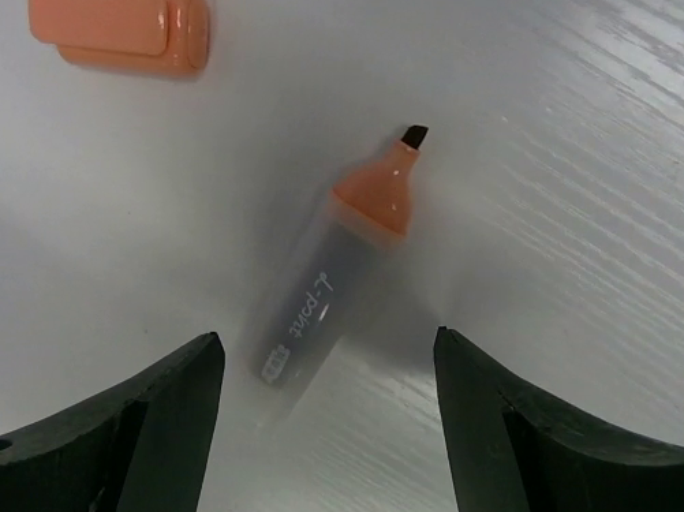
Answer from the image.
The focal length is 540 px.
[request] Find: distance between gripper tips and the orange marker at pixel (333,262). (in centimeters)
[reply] 2.3 centimeters
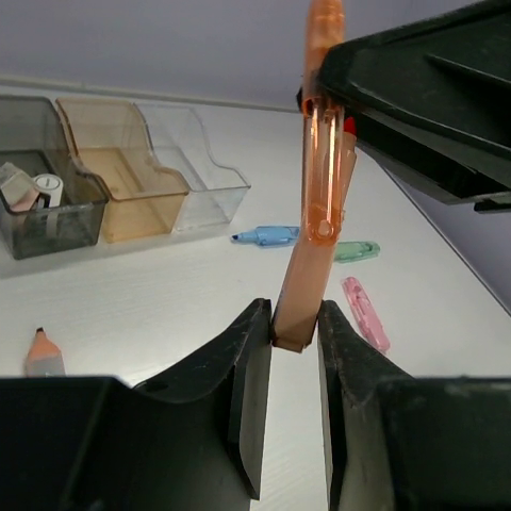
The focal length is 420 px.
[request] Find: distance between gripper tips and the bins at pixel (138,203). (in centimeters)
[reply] 30.5 centimeters
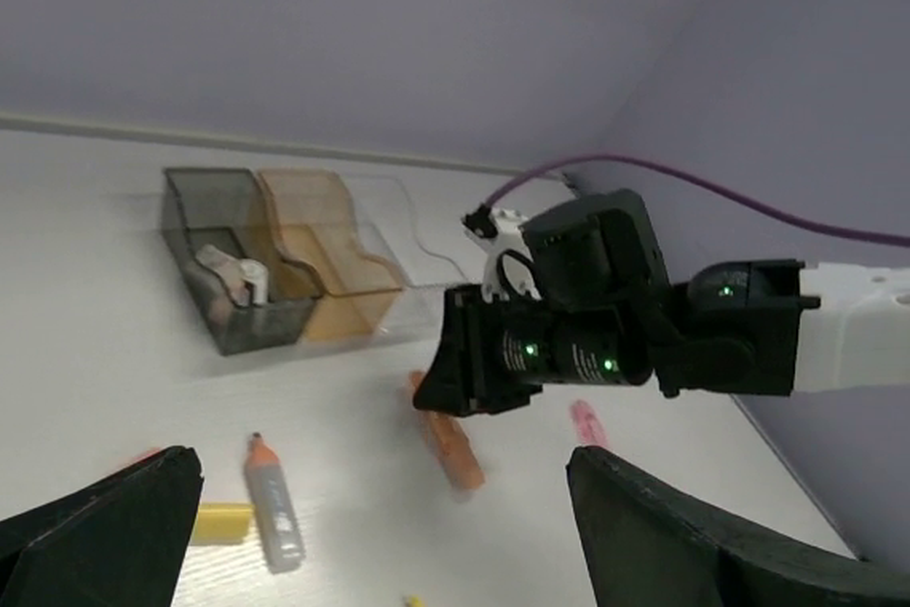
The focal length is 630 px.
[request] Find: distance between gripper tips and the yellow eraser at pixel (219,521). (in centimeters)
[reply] 29.0 centimeters
